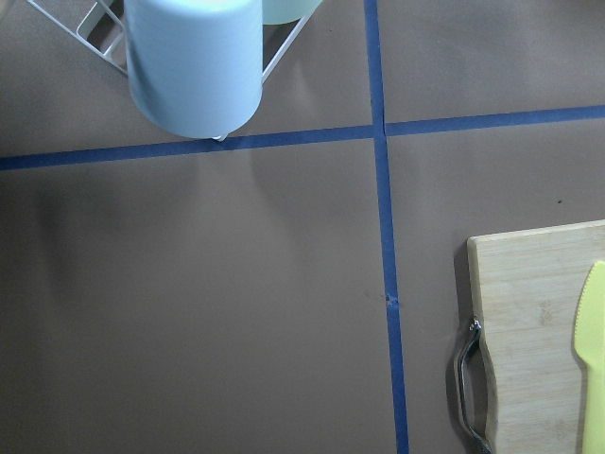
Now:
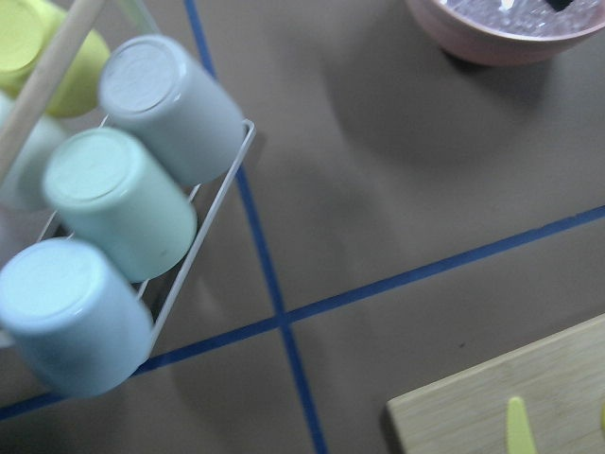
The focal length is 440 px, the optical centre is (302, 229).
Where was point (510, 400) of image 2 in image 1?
[596, 263]
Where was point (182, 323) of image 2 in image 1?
[270, 109]
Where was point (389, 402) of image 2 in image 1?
[474, 238]
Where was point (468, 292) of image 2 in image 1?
[583, 149]
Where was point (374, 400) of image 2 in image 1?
[456, 233]
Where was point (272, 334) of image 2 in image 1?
[365, 143]
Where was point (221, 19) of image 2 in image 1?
out of view
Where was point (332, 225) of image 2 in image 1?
[459, 38]
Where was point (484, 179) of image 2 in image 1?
out of view
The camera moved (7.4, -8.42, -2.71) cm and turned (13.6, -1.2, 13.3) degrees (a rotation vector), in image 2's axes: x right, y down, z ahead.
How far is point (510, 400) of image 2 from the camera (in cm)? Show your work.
In image 1: (596, 263)
Lens distortion: small
Corrected for the turn = (596, 263) rotated by (-13.6, 1.2, -13.3) degrees = (631, 298)
Disparity in x = 631 - 510 = 121 px
Pixels from centre = 631 - 302 = 329 px
Depth = (focal length * move right - pixels from centre * move ahead) / disparity = (440 * 7.4 - 329 * (-2.71)) / 121 = (3256 - (-891.59)) / 121 = 4147.59 / 121 = 34.3 cm
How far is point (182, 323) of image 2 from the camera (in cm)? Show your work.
In image 1: (270, 109)
Lens distortion: small
Corrected for the turn = (270, 109) rotated by (-13.6, 1.2, -13.3) degrees = (266, 225)
Disparity in y = 225 - 323 = -98 px
Pixels from centre = 225 - 229 = -4 px
Depth = (focal length * move down - pixels from centre * move ahead) / disparity = (440 * (-8.42) - (-4) * (-2.71)) / (-98) = (-3704.8 - 10.84) / (-98) = -3715.64 / (-98) = 37.9 cm
